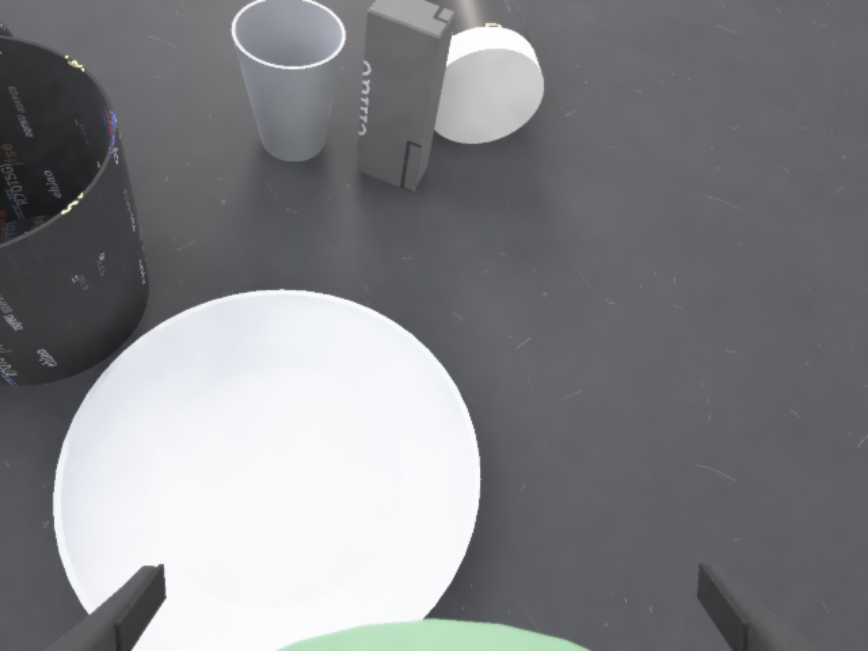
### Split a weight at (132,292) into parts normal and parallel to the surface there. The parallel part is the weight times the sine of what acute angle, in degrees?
85 deg

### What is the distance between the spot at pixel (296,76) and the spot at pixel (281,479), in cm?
16.4 centimetres

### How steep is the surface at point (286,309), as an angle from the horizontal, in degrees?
42 deg

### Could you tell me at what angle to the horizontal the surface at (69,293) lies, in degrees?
86 deg

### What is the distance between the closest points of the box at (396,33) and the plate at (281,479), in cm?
8.2 centimetres

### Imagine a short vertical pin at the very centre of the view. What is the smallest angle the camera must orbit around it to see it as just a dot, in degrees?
32 deg

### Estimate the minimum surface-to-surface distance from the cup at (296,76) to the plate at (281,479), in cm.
8.5 centimetres

